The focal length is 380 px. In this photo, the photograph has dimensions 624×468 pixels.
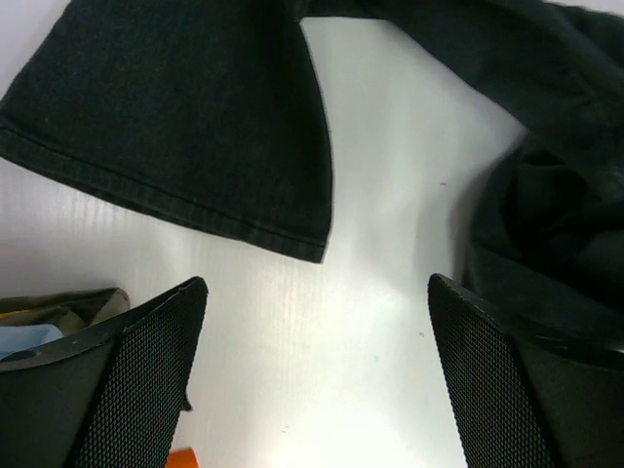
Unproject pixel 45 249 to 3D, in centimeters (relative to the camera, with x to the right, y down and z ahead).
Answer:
(-17.3, 0.9, 24.0)

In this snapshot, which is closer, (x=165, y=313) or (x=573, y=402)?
(x=573, y=402)

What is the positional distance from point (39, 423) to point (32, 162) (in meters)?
0.22

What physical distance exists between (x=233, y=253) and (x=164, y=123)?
0.328 feet

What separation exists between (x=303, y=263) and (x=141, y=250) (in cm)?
11.7

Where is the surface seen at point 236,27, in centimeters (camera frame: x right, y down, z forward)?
(-5.4, -13.8, 25.1)

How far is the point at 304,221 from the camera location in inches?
11.30

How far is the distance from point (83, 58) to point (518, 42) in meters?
0.30

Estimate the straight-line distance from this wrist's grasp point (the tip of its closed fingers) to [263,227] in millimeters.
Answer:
136

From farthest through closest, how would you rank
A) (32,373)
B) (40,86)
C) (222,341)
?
(222,341)
(40,86)
(32,373)

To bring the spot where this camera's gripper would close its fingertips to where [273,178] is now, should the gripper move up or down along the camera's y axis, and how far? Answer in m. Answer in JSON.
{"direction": "up", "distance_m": 0.059}

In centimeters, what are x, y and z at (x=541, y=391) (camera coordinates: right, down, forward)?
(4.4, 3.0, 7.4)

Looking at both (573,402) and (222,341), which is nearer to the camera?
(573,402)

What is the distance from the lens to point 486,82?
0.31 m

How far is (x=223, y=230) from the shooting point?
270 millimetres

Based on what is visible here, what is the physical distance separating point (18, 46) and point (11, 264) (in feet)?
0.42

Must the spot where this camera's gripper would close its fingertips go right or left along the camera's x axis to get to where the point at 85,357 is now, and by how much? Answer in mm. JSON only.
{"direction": "left", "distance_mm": 45}

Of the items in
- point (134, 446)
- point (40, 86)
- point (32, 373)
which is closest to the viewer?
point (32, 373)

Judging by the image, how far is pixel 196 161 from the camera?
257 mm

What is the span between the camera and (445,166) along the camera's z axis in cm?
32.6

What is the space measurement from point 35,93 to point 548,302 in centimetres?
35.2

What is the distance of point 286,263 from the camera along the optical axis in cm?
29.5

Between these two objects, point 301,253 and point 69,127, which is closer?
point 69,127

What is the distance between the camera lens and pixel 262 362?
30.4cm

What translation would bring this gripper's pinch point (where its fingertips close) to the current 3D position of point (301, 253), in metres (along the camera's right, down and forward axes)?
(-0.010, -0.005, 0.142)

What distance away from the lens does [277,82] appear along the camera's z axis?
0.27 m

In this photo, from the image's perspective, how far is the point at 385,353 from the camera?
0.34m
